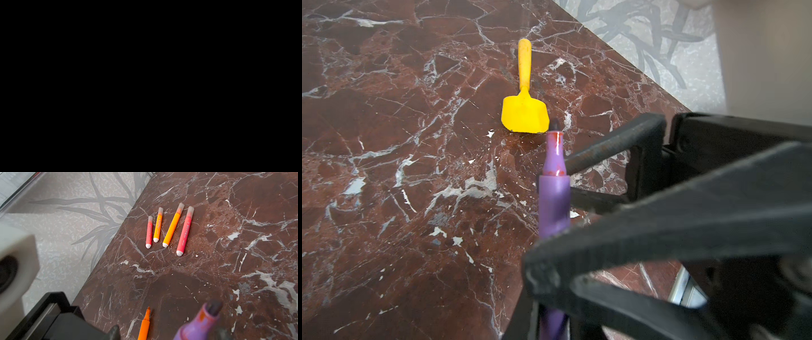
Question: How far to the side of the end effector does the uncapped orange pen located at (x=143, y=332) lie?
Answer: left: 3.7 cm

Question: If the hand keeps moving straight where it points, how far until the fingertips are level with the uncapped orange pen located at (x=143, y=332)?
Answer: 13.2 cm

